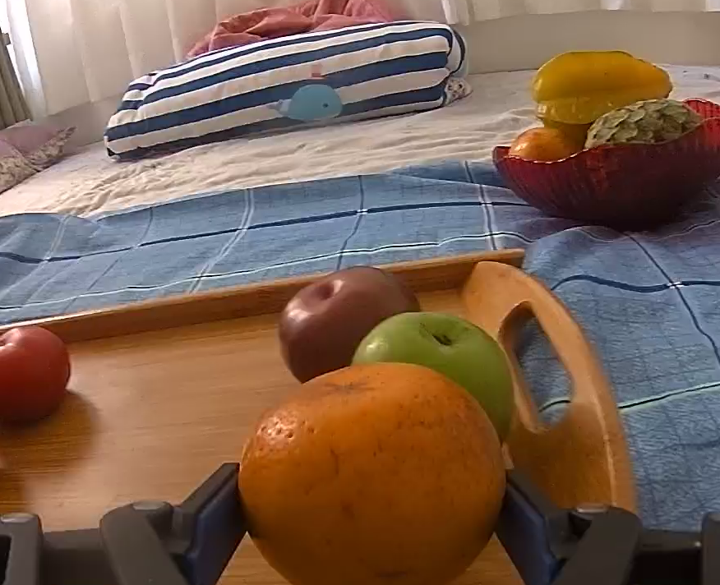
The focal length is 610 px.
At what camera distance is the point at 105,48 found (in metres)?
1.578

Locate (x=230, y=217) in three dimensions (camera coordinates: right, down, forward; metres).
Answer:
(-0.124, -0.073, 0.579)

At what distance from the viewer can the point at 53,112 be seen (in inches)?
65.39

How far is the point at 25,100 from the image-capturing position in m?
1.618

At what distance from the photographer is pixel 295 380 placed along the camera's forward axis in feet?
0.959

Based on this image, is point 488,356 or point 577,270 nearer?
point 488,356

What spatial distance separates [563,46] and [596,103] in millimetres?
1163

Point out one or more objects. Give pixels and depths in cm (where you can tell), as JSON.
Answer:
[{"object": "dark red apple", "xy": [335, 318], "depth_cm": 25.8}, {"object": "big orange", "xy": [372, 482], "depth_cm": 10.4}, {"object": "red glass bowl", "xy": [619, 174]}, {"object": "green apple", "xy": [446, 355]}]

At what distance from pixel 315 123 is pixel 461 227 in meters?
0.663

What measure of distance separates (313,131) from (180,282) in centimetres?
62.2

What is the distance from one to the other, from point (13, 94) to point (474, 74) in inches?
52.77

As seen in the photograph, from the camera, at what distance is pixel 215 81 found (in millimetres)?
1093

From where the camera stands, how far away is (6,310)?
0.475 metres

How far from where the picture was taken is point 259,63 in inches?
42.34

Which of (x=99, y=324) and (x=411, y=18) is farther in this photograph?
(x=411, y=18)

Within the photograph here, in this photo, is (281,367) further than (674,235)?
No

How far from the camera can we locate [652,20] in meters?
1.387

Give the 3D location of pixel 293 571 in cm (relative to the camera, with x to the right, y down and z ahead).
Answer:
(-1.3, 5.4, 10.9)
